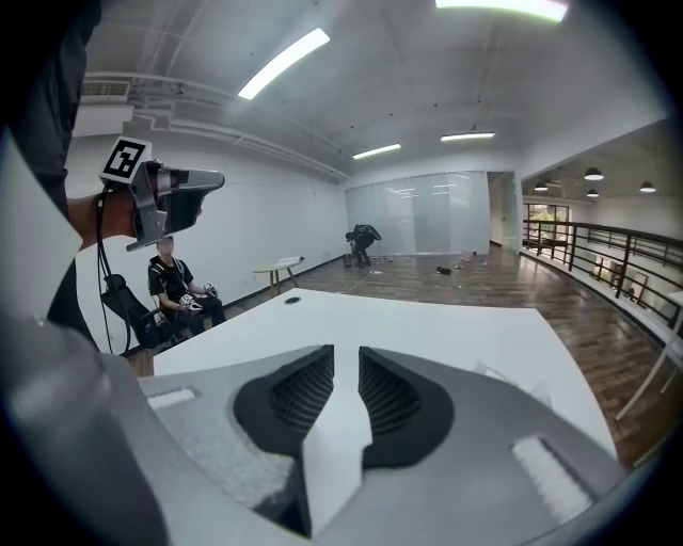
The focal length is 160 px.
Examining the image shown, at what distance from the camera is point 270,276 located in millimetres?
1486

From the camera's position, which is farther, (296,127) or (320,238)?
(320,238)

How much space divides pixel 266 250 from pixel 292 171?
6.096 feet

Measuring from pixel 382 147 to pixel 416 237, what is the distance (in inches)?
93.86

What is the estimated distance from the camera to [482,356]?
0.686 feet

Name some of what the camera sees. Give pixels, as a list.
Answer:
- seated person (172, 290)

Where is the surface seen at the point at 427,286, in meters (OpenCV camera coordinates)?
(1.135, 0.223, 2.197)

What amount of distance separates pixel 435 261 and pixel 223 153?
14.738 feet

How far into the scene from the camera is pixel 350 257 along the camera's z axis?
13.420 feet

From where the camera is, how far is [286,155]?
2525mm

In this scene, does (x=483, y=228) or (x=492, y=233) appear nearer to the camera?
(x=483, y=228)

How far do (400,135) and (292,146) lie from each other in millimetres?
2683

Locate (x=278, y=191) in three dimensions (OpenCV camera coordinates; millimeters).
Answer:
(-1382, -1560, 2846)

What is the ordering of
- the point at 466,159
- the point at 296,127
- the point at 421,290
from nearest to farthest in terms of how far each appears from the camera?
the point at 421,290
the point at 296,127
the point at 466,159

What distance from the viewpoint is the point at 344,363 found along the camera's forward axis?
10.22 inches

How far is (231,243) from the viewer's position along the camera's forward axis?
2167 mm

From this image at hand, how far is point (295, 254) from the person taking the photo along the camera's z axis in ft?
11.11

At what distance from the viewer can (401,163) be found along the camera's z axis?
3746 mm
